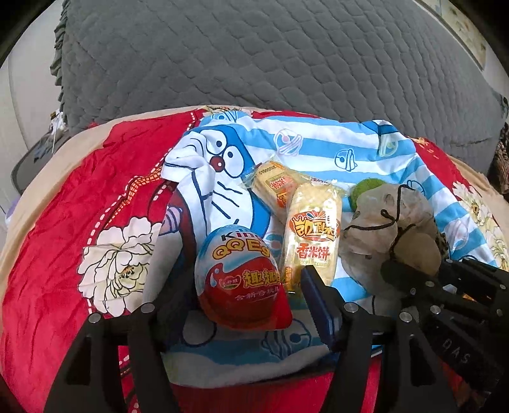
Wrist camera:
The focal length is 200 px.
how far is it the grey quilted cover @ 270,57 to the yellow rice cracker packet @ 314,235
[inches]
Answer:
16.5
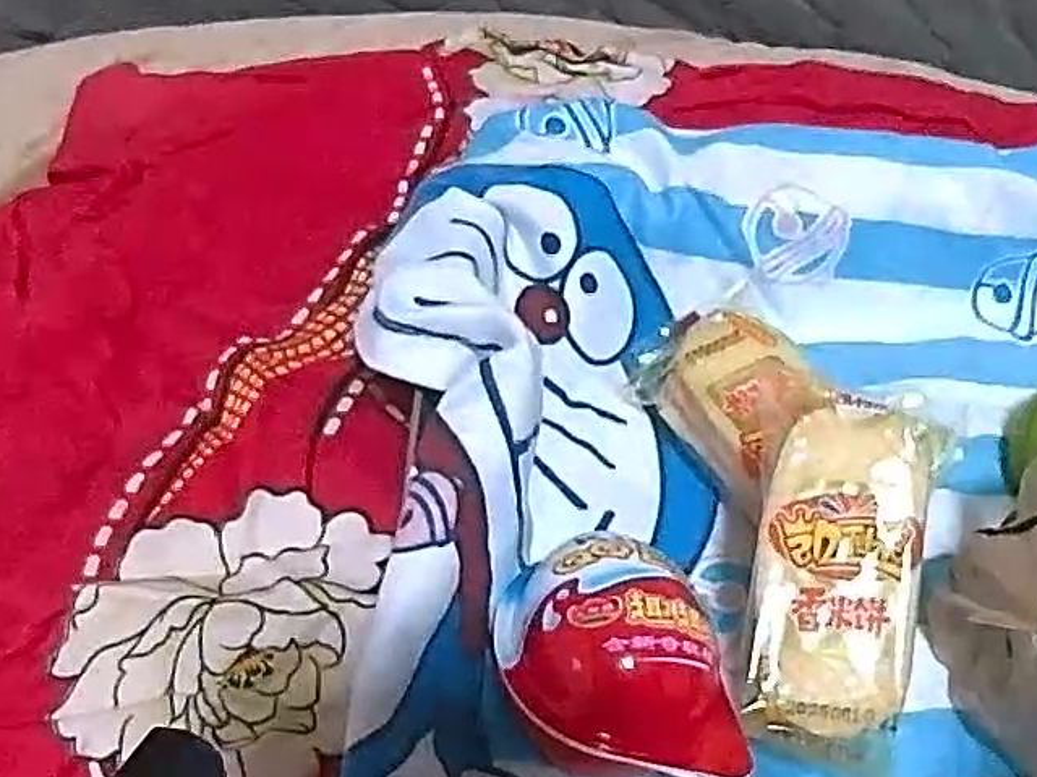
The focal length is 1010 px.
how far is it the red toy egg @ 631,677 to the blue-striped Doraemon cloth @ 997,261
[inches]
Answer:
8.5
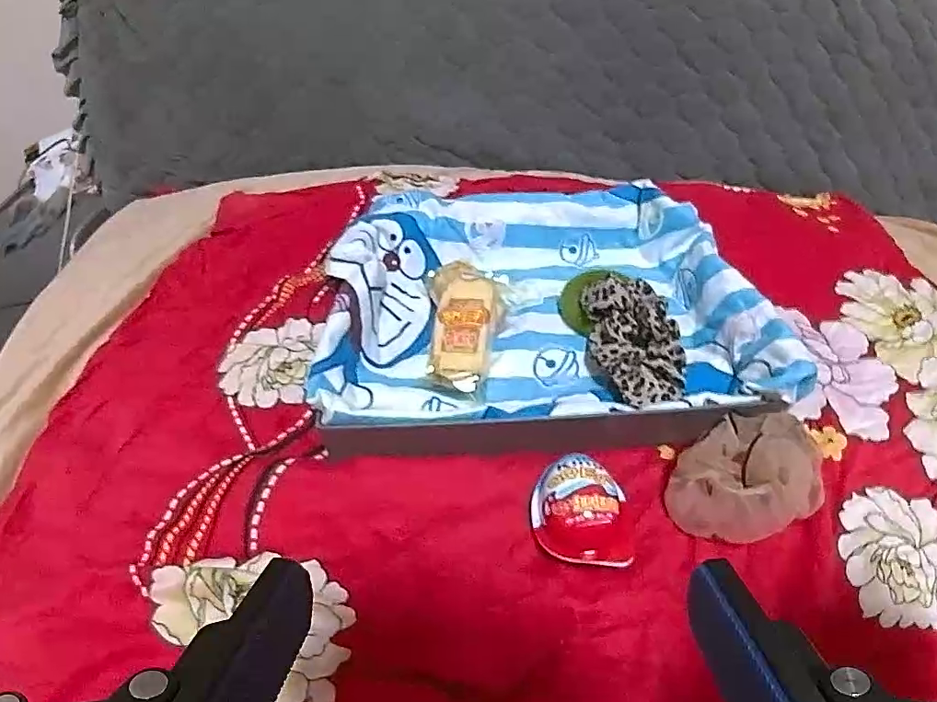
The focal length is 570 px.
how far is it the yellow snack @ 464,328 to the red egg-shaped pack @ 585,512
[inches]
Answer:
6.3
